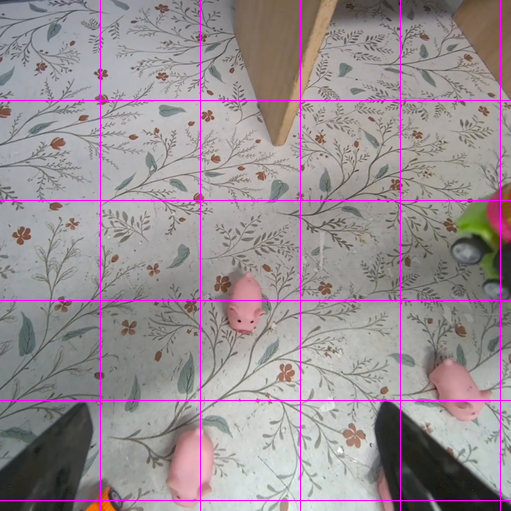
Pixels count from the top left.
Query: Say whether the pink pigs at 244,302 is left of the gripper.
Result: no
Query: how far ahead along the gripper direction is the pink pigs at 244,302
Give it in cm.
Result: The approach depth from the fingertips to the pink pigs at 244,302 is about 14.5 cm.
